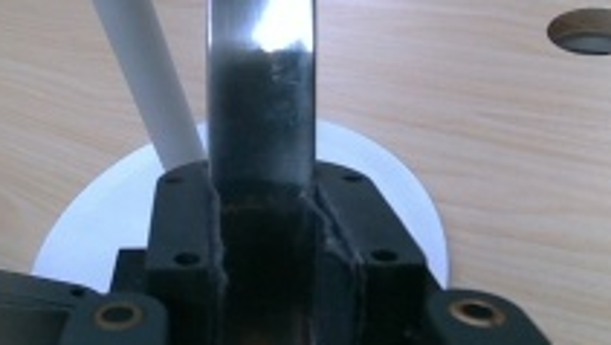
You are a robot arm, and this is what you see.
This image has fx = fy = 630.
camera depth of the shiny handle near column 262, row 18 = 0.085m
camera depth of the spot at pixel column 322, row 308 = 0.083m
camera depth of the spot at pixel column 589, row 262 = 0.296m
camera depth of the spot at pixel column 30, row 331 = 0.128m
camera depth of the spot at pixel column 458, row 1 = 0.453m
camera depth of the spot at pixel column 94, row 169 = 0.385m
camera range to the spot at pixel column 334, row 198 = 0.090m
